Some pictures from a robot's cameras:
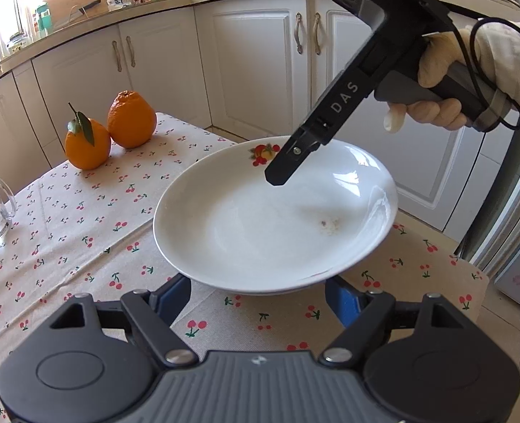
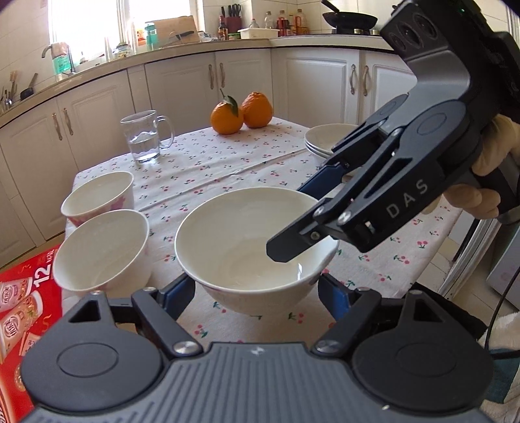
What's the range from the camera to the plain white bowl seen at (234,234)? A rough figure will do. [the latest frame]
20 centimetres
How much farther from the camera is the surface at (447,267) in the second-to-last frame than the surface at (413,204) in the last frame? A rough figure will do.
11 centimetres
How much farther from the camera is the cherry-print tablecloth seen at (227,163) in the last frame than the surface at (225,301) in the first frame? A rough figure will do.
22 centimetres
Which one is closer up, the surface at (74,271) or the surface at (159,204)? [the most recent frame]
The surface at (74,271)
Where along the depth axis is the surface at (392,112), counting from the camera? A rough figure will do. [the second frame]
14 centimetres
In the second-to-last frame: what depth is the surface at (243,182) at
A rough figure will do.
23 centimetres
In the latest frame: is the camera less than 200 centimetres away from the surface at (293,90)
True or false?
True
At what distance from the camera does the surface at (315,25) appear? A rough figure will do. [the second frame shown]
131 centimetres
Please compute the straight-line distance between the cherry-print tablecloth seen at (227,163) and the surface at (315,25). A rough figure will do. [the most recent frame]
166 centimetres
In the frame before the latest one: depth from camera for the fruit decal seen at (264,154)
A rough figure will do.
25 centimetres
